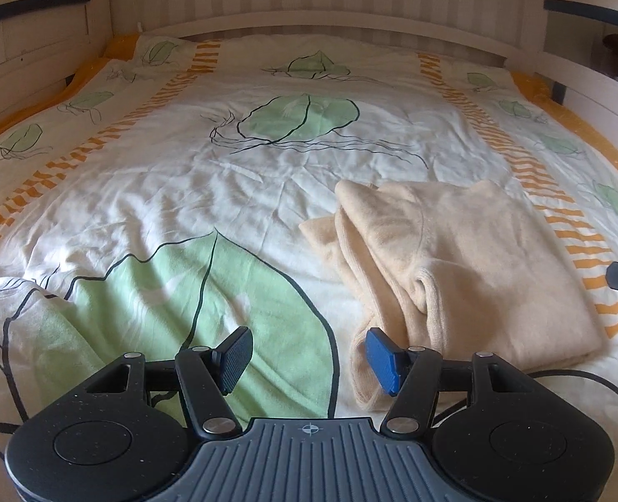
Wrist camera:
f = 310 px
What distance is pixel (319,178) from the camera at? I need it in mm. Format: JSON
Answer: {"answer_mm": 377}
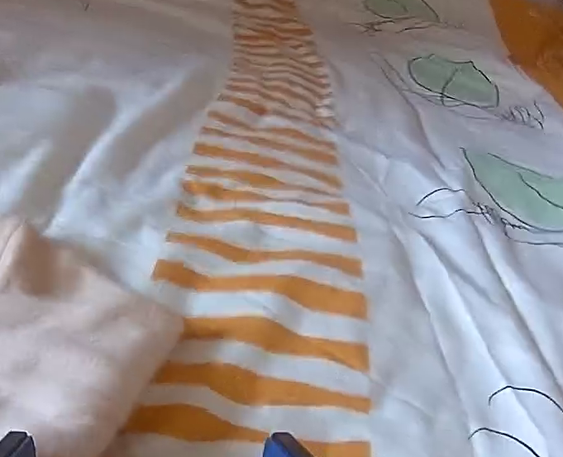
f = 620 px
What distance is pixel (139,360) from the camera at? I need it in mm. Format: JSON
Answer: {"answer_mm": 203}
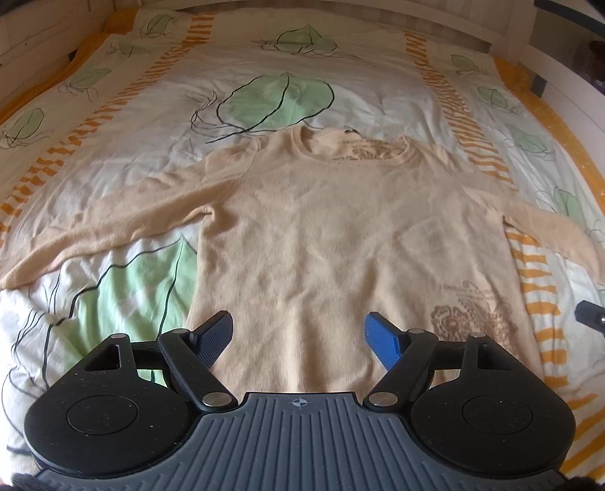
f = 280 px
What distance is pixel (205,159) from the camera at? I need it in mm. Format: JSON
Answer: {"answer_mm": 387}
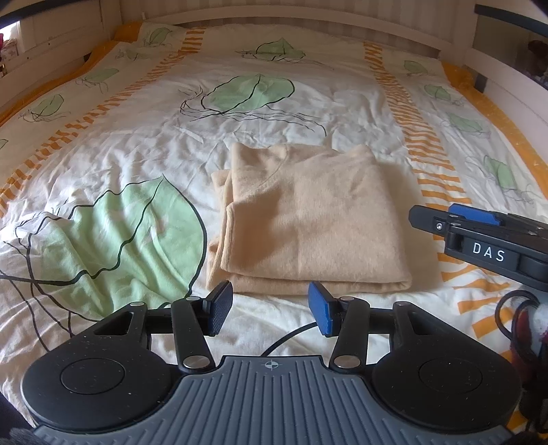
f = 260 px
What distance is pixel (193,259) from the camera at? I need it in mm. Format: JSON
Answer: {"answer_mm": 254}
